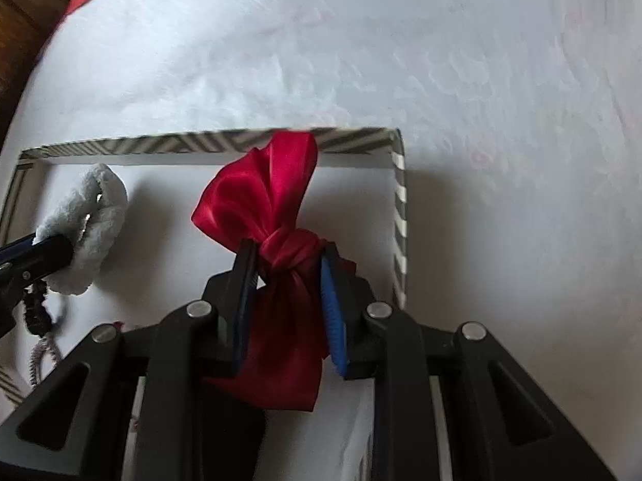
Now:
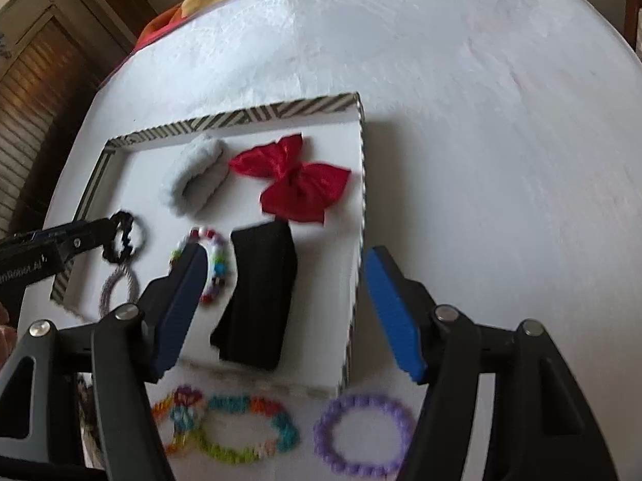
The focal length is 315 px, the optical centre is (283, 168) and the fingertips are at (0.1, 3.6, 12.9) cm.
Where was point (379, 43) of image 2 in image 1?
[423, 15]
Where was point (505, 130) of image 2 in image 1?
[609, 213]
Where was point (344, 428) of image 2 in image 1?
out of view
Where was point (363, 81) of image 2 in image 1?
[395, 81]
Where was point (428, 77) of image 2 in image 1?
[504, 89]
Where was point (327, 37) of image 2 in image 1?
out of view
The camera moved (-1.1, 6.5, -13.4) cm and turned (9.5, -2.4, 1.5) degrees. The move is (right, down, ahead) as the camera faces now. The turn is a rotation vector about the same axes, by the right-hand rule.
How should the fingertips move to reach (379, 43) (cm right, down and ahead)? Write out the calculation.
In image 1: (423, 15)
Lens distortion: too large to triangulate
Depth by eye ≈ 30.3 cm
Right of the camera ≈ 10.1 cm
Down from the camera ≈ -13.2 cm
From the fingertips = (right, down, depth) - fingertips = (10.1, -13.2, 30.3) - (0.1, 3.6, 12.9) = (10.0, -16.8, 17.4) cm
Would the fingertips close on that exact spot? no
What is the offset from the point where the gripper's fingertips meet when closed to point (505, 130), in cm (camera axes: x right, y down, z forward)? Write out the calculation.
In image 1: (609, 213)
Lens distortion: too large to triangulate
Depth by eye ≈ 21.8 cm
Right of the camera ≈ 18.9 cm
Down from the camera ≈ -3.3 cm
From the fingertips = (right, down, depth) - fingertips = (18.9, -3.3, 21.8) - (0.1, 3.6, 12.9) = (18.8, -6.9, 8.9) cm
Would the fingertips close on that exact spot? no
